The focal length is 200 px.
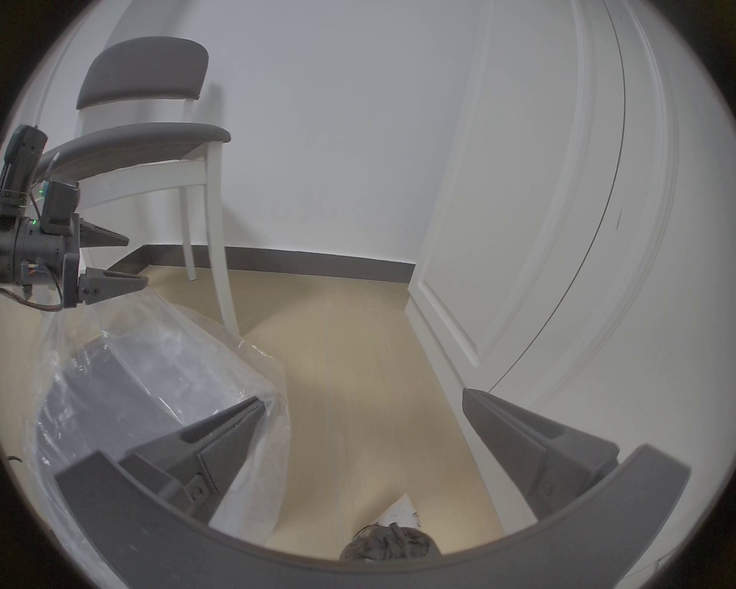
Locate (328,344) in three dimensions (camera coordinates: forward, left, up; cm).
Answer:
(48.8, 9.9, -12.4)

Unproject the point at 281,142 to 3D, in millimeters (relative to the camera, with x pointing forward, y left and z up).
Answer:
(491, 269, 477)

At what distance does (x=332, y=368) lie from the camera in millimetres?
428

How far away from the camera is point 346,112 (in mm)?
475

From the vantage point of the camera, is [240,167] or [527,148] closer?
[527,148]

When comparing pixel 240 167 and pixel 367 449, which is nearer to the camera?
pixel 367 449

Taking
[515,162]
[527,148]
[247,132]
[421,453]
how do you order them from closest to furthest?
[527,148]
[515,162]
[421,453]
[247,132]

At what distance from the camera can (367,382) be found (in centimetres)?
41.6

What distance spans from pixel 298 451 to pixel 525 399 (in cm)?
35.9

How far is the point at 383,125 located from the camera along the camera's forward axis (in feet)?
1.682

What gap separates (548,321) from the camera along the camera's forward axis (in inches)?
7.91

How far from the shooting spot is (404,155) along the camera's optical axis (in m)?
0.578

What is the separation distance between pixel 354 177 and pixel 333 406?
2.138 feet

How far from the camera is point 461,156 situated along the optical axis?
0.377 meters

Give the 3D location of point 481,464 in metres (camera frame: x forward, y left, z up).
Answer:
(0.267, -0.210, -0.313)

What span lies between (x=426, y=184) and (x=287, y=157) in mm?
481

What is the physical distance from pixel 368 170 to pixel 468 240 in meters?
0.424

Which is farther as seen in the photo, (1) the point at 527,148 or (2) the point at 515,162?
(2) the point at 515,162

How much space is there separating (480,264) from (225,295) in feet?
1.668

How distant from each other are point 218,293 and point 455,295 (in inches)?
19.78

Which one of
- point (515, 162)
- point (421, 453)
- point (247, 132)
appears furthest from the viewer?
point (247, 132)

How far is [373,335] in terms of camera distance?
551 mm

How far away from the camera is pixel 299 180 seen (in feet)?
1.872
